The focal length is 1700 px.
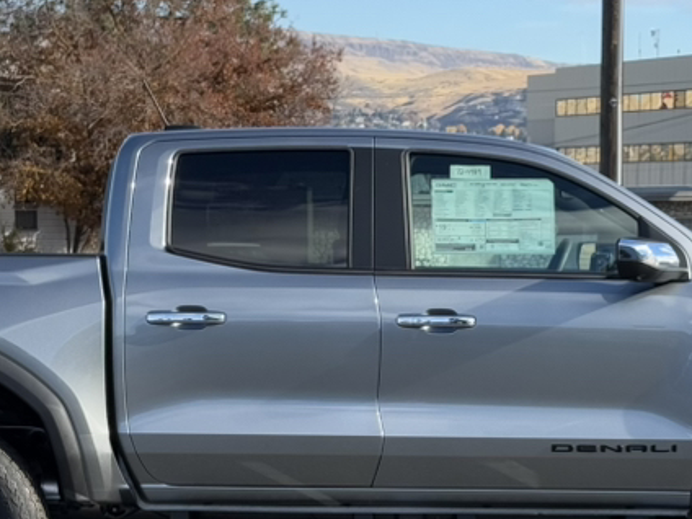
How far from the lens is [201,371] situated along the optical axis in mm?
6448

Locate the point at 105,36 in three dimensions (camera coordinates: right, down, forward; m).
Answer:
(-5.48, -5.06, 38.98)

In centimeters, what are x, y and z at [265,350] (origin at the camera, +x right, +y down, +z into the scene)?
(-31, 34, 644)

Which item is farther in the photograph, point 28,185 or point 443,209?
point 28,185

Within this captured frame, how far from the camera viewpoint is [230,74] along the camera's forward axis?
125 feet

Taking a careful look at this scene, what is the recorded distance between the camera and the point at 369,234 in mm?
6620

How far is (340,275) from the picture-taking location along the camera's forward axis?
655 cm

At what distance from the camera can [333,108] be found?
45129 mm

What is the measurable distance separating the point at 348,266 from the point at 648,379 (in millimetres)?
1227

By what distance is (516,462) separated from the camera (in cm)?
640

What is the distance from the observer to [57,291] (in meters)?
6.50

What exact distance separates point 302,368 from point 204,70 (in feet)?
103

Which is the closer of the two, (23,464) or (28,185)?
(23,464)

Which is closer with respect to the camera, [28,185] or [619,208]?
[619,208]

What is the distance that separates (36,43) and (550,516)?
35.8 meters

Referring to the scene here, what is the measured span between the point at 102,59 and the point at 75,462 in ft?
102

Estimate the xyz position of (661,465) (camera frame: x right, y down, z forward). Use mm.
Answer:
(1203, 786, 6437)

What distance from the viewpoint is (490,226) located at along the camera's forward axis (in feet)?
21.9

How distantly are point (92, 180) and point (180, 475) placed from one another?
31.3 metres

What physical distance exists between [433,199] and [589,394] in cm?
99

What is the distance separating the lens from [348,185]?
264 inches
